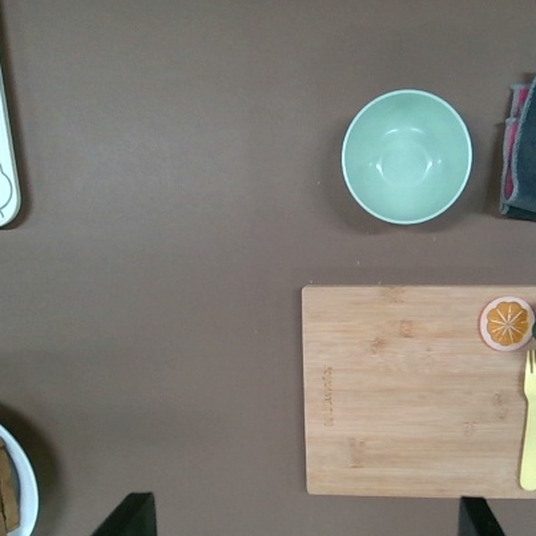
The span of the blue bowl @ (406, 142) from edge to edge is 121 mm.
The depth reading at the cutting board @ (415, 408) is 566 mm.
